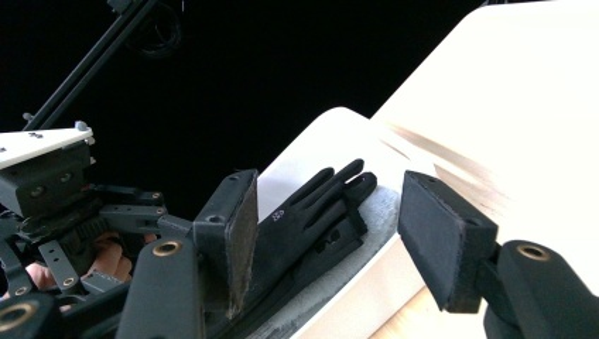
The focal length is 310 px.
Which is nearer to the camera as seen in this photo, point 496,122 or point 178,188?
point 496,122

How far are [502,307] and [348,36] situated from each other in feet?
3.48

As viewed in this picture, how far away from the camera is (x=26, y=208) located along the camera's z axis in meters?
0.20

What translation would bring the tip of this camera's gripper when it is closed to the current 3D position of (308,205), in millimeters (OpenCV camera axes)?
(0, 28, 183)

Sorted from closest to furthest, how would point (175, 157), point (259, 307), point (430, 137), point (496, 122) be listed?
point (259, 307) < point (496, 122) < point (430, 137) < point (175, 157)

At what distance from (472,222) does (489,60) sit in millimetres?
391

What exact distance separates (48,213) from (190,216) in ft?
2.94

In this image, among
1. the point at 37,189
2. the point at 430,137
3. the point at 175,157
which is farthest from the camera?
the point at 175,157

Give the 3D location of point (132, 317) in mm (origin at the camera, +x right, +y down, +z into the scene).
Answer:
(-27, 24, 49)

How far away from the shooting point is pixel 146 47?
2.689 ft

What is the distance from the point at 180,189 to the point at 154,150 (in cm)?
15.7

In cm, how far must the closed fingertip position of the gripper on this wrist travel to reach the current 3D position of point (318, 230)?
15.7

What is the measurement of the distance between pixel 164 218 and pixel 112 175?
2.772 ft

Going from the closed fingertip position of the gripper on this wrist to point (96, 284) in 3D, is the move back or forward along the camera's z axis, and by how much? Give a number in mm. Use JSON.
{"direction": "forward", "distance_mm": 57}

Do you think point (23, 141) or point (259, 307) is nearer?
point (23, 141)

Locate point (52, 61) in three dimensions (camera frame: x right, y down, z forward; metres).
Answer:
(-0.605, -0.266, 0.749)

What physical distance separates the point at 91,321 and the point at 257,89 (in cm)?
96.4

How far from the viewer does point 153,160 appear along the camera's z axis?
3.119 feet

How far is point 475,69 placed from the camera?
1.258 feet

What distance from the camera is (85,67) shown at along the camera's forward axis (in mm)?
752

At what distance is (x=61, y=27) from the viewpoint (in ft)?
2.39

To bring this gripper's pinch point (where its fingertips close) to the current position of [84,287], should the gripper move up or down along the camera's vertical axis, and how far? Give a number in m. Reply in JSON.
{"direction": "down", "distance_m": 0.060}

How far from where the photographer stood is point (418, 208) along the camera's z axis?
0.297ft

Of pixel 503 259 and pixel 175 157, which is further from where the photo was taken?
pixel 175 157

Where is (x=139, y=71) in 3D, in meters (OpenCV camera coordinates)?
(-0.437, -0.269, 0.835)

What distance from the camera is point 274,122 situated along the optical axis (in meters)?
1.04

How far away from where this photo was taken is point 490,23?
41.5 cm
